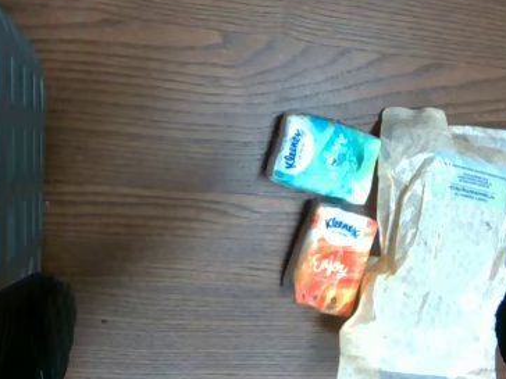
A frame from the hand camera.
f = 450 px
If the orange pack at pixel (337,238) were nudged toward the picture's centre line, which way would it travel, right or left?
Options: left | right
left

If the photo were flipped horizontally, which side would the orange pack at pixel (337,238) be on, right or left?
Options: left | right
left

